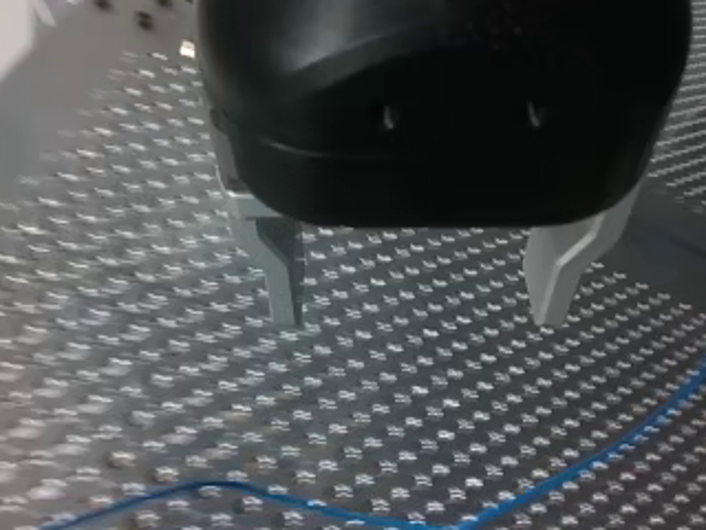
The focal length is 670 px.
Depth to point (649, 451), please.
=> ~404 millimetres.
Check whether the distance from the camera to point (676, 202) is below 1000 millimetres. Reply YES or NO.
=> YES.
Depth reading at point (329, 285)?
=> ~383 millimetres.
Camera distance of point (396, 504)?
=> ~322 millimetres.
What's the camera's distance to point (365, 235)?
=> ~416 millimetres.
Depth reading at point (133, 188)?
=> ~370 millimetres.
Along the viewing direction, how far away is point (484, 365)?
=> ~393 millimetres.
How far are point (133, 188) and point (365, 235) from each other?
=> ~137 millimetres.
